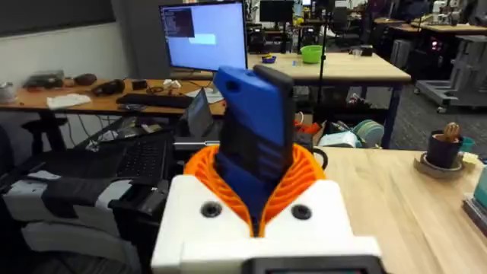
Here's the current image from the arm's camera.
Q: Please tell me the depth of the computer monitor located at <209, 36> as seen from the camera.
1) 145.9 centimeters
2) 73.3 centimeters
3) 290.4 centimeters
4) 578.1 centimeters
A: 1
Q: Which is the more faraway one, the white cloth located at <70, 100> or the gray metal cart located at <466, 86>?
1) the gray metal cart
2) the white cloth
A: 1
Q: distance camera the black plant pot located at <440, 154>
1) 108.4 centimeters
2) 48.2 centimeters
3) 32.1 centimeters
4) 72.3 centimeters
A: 4
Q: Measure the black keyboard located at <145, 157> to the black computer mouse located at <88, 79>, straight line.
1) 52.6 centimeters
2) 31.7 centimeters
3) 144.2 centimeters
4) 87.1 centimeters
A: 3
